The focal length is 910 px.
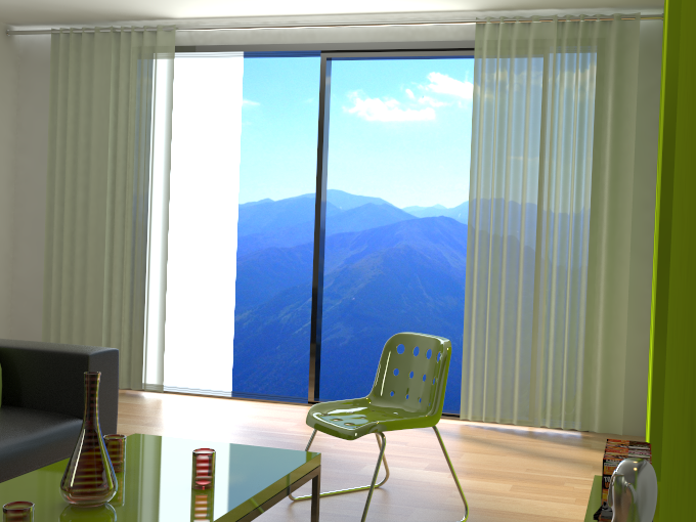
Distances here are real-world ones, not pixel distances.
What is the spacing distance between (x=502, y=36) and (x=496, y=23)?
98 millimetres

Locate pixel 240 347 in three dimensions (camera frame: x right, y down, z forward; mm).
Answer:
(-1445, 1162, 12330)

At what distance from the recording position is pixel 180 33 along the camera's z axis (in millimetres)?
6529

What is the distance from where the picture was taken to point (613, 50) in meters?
5.44

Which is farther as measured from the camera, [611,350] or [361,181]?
[361,181]

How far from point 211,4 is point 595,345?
3.27 metres

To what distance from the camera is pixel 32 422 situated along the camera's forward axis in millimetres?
3863

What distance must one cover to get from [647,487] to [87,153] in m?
5.38

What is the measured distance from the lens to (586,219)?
5524mm

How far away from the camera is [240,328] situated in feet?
40.4

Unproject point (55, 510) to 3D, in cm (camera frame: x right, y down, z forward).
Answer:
(-86, 74, 275)

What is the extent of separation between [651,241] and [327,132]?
2.30 meters

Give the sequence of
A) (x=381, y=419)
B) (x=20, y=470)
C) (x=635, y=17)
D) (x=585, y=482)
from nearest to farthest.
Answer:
(x=20, y=470)
(x=381, y=419)
(x=585, y=482)
(x=635, y=17)

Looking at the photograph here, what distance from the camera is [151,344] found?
6.49 metres

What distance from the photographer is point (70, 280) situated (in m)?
6.72

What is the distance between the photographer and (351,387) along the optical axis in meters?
12.5

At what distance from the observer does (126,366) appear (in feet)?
21.6

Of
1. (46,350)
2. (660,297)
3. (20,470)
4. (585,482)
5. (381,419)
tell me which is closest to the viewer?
(660,297)

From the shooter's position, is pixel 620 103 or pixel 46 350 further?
pixel 620 103

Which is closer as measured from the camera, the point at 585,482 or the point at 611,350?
the point at 585,482

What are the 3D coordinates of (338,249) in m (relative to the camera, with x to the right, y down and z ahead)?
(-0.13, -0.16, 12.46)

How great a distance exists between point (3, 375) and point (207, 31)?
314cm

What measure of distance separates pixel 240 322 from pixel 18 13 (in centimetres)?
644
